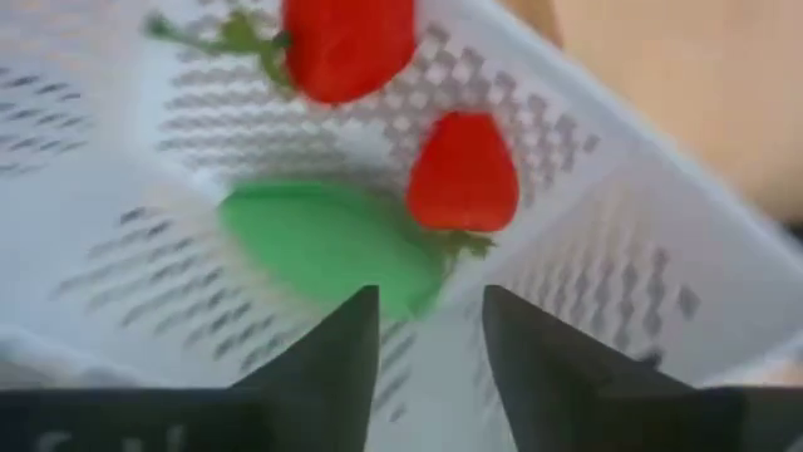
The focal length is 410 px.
Which is horizontally closer to the left edge of the image, the red strawberry near (x=464, y=183) or the white gridded tupperware? the white gridded tupperware
If the camera image were mistakenly flipped horizontally, would the white gridded tupperware appear to the right or left of the gripper? right
